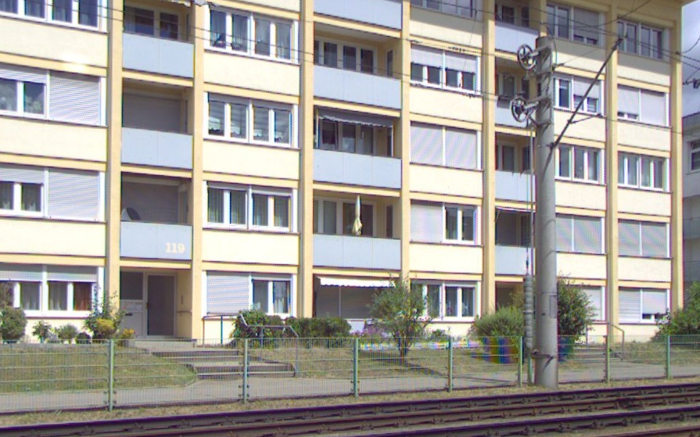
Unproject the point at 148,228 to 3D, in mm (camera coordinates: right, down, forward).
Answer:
(-5857, 262, 21899)

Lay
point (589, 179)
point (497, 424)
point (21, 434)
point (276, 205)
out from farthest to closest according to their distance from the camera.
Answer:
point (589, 179) > point (276, 205) > point (497, 424) > point (21, 434)

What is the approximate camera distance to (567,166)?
31585mm

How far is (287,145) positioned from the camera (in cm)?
2488

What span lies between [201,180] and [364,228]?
7.27 m

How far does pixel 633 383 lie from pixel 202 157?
43.4 ft

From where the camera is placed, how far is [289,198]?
81.5 ft

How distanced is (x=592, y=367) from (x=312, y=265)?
8.73 meters

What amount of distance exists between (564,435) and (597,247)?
23537 mm

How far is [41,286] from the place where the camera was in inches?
806

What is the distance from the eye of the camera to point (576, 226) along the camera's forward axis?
31554 mm

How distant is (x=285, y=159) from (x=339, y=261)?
363cm

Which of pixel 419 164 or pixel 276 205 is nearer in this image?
pixel 276 205

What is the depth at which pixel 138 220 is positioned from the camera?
71.5ft

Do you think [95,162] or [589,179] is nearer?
[95,162]

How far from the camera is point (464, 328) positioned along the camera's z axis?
27921mm

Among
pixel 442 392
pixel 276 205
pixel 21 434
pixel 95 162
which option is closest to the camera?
pixel 21 434

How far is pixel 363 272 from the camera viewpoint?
26.7 m

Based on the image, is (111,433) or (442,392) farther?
(442,392)

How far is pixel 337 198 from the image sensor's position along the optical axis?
88.1 ft

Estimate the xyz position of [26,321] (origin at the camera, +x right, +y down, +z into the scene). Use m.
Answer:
(-8.83, 2.65, 19.98)

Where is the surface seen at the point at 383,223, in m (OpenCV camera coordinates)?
(1.12, 0.20, 27.68)

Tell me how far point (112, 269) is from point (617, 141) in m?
21.4
